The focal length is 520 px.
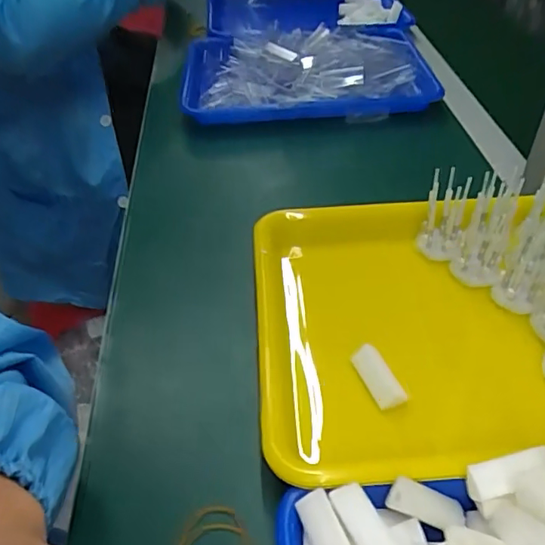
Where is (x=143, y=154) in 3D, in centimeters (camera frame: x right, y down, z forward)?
(-17.3, -15.9, 70.7)

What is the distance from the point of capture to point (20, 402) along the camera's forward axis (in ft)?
0.884

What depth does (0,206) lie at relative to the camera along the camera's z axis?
1047mm

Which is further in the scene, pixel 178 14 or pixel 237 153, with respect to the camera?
pixel 178 14

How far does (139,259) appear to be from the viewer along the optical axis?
84.6 centimetres

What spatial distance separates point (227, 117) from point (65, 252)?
1.885 feet

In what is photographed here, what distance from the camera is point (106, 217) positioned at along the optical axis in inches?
38.26

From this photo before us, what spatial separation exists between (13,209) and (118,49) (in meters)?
0.412

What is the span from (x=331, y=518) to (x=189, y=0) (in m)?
1.043

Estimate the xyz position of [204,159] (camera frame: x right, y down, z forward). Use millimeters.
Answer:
(-84, -140, 651)

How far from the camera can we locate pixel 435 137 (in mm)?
655

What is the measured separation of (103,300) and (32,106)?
17.26 inches

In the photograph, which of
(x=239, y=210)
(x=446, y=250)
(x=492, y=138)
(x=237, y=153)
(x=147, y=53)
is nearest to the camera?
(x=446, y=250)

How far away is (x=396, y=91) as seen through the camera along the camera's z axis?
653mm

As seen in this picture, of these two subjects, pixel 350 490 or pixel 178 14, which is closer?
pixel 350 490

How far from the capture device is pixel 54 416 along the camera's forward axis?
28.4 centimetres

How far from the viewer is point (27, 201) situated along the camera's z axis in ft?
3.223

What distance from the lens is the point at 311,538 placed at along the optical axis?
0.276 metres

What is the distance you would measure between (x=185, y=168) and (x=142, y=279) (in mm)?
257

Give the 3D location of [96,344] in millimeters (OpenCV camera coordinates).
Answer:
(-413, 169, 1229)

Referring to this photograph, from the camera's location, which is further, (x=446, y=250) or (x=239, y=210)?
(x=239, y=210)

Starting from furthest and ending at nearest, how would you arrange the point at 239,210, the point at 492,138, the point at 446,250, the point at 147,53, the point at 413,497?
the point at 147,53, the point at 492,138, the point at 239,210, the point at 446,250, the point at 413,497

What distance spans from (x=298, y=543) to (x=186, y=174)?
513 millimetres
